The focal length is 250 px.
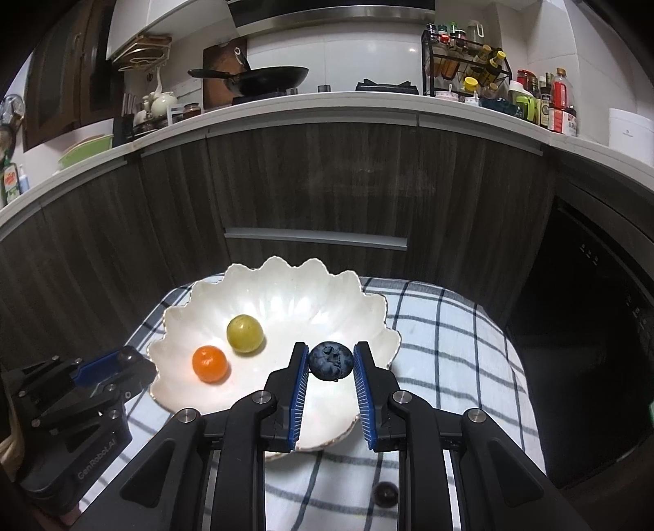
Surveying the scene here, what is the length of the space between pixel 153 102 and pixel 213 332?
1.381 m

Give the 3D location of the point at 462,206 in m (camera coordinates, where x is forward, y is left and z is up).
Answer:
(0.570, -0.345, 0.196)

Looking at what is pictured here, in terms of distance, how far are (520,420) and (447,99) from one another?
0.865 metres

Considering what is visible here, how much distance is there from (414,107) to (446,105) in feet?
0.248

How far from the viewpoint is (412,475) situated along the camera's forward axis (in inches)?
1.67

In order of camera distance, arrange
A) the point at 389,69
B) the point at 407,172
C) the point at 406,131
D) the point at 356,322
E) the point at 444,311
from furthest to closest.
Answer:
the point at 389,69 → the point at 407,172 → the point at 406,131 → the point at 444,311 → the point at 356,322

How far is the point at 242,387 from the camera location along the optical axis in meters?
0.263

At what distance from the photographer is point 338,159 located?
0.579m

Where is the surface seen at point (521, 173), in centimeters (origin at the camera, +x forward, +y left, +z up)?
(46.6, -49.3, 27.8)

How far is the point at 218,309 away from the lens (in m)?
0.337

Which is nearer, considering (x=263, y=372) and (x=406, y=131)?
(x=263, y=372)

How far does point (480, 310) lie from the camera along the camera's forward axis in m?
0.357

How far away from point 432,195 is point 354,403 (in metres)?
0.541

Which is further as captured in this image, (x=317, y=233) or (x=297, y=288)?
(x=317, y=233)

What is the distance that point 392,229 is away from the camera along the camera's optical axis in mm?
660

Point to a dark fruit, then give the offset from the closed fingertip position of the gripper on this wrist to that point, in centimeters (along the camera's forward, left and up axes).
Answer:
(385, 493), offset (2.3, -4.6, -14.2)

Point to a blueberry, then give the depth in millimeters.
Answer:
(330, 360), 111 millimeters

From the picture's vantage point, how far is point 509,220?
54.9 cm

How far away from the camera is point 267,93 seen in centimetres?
68.7
